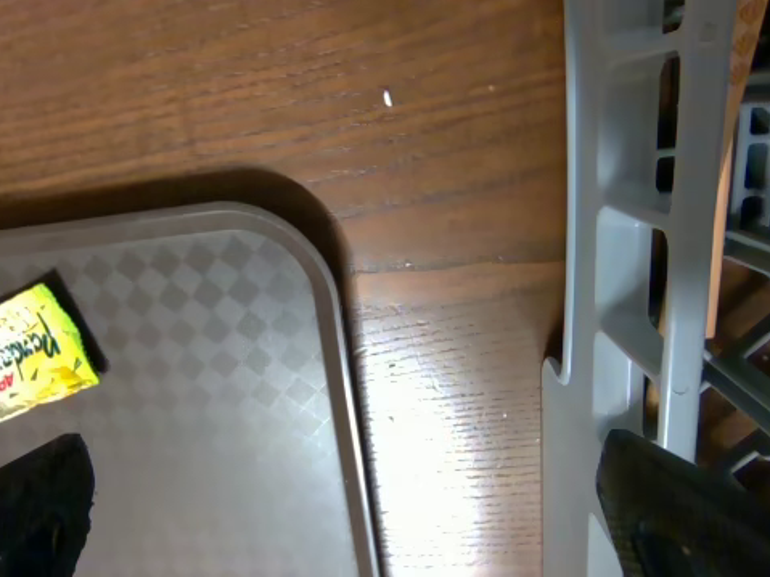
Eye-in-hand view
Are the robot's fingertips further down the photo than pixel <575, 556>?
no
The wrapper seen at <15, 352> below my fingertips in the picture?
no
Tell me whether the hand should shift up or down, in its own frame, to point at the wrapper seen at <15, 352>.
down
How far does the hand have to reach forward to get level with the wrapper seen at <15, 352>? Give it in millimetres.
150 mm
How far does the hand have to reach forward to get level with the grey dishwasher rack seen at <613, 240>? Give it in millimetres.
75 mm
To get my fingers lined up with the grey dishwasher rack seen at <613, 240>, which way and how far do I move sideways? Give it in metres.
0.083 m to the right
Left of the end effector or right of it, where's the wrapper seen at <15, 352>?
left
